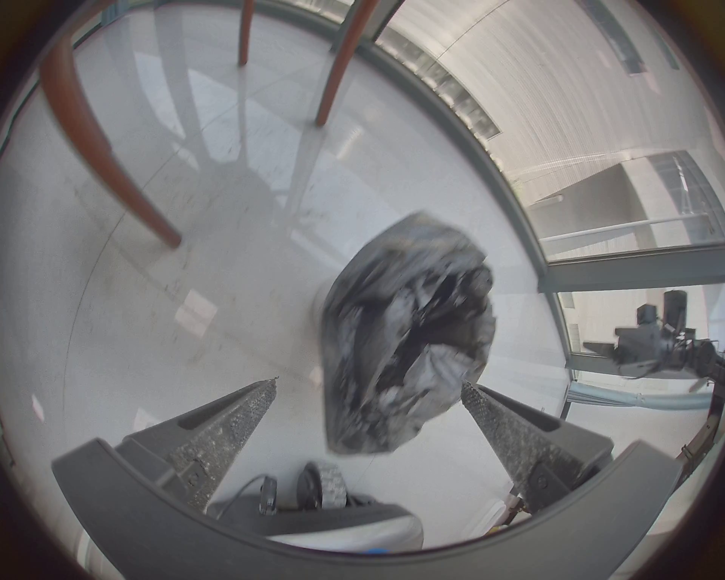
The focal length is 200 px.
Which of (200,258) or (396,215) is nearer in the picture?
(200,258)

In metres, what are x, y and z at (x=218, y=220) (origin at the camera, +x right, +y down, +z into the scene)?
(-0.271, -0.133, 0.310)

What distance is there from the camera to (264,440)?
32.9 cm

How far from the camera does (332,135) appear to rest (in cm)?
40.7

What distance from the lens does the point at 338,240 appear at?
1.355 feet

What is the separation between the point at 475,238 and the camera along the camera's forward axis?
2.128 ft

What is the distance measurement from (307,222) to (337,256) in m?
0.095

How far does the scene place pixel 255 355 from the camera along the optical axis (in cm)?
33.6

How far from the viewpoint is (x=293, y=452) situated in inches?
13.86

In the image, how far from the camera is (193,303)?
29.0 cm

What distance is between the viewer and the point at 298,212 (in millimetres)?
377

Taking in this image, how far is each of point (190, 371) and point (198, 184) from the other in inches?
14.33

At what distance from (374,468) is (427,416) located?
0.416 metres

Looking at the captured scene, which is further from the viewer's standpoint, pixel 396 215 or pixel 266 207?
pixel 396 215

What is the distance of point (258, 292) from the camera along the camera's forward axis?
0.343m

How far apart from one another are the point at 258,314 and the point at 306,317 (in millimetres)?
93

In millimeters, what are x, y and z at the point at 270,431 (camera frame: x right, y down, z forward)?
(-193, 301, 338)

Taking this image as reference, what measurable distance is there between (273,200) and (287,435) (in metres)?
0.500

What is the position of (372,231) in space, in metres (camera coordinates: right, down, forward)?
(0.026, -0.138, 0.450)

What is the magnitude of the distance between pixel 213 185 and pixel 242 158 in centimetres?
8.5
